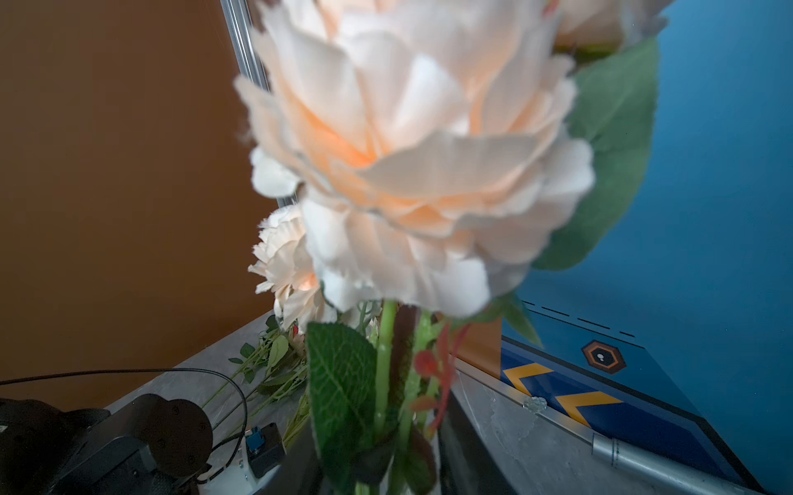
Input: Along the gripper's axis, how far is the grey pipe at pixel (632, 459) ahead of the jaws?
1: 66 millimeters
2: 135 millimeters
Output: 2
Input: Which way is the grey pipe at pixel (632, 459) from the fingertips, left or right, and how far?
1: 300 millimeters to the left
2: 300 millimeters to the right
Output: 2
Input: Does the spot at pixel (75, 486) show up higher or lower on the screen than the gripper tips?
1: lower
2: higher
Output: 1
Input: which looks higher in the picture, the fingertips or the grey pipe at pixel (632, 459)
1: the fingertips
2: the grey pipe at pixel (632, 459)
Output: 1
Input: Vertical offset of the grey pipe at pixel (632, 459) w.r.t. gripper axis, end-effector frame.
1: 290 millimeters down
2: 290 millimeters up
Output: 1
